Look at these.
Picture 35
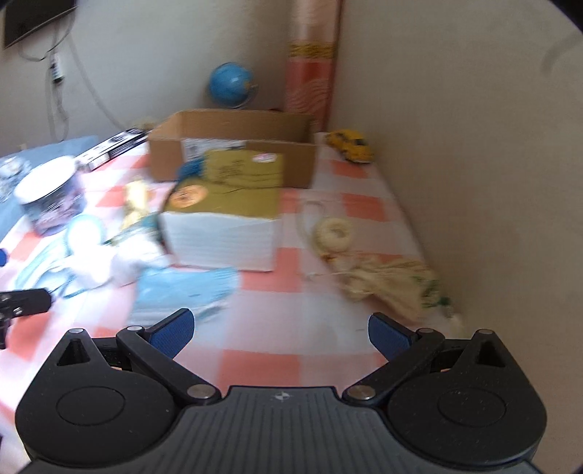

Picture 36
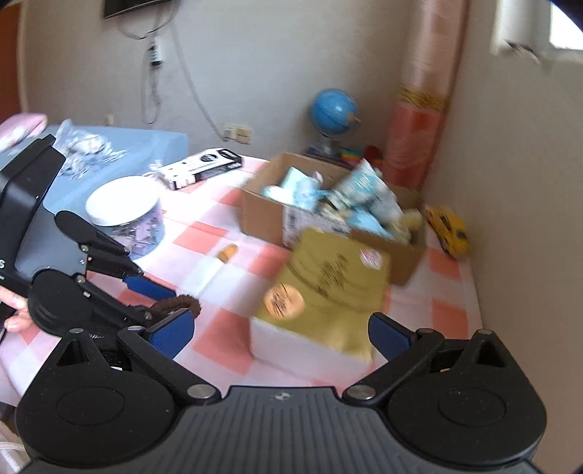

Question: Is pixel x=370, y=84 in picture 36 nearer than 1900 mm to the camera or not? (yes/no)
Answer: Yes

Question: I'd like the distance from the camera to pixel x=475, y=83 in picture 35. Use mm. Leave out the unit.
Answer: 170

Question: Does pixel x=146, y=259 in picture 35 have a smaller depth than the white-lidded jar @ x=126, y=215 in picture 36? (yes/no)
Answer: Yes

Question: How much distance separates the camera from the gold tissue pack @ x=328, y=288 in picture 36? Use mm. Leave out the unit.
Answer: 220

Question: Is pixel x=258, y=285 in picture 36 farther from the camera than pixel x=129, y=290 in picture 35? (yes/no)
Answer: Yes

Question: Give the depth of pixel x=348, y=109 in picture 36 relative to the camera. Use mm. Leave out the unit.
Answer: 962

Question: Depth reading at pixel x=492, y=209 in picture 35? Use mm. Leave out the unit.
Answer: 173

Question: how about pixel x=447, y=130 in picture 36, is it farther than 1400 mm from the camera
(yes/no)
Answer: No

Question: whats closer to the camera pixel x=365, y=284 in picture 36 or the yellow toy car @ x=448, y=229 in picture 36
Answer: pixel x=365, y=284 in picture 36

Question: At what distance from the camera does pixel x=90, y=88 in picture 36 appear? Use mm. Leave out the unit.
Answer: 1430

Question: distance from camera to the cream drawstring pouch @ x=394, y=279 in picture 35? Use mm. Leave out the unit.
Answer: 198

